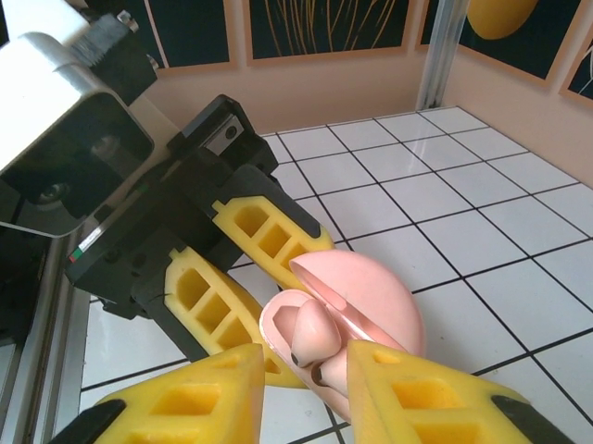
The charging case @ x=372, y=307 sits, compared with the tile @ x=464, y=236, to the left in the photo.
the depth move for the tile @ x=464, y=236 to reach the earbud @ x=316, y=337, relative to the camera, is closer
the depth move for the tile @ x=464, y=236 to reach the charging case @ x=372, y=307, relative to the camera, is closer
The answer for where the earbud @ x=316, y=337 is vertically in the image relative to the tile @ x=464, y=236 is down.
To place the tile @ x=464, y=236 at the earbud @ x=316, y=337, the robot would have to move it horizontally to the left in the image.
